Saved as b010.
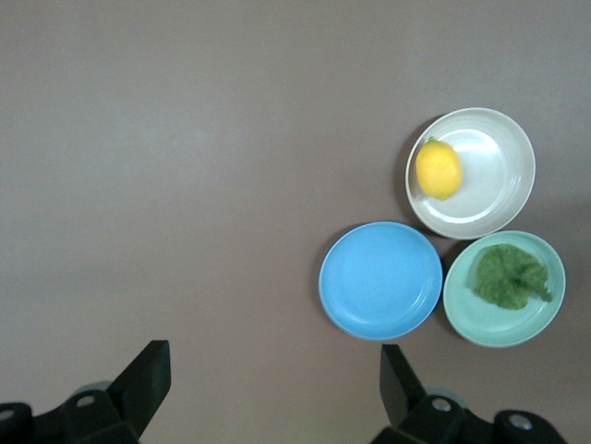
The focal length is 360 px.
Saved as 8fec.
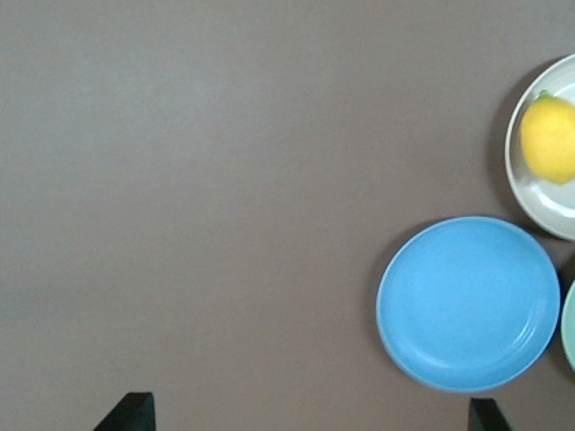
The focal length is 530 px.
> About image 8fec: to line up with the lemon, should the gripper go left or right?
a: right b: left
a: right
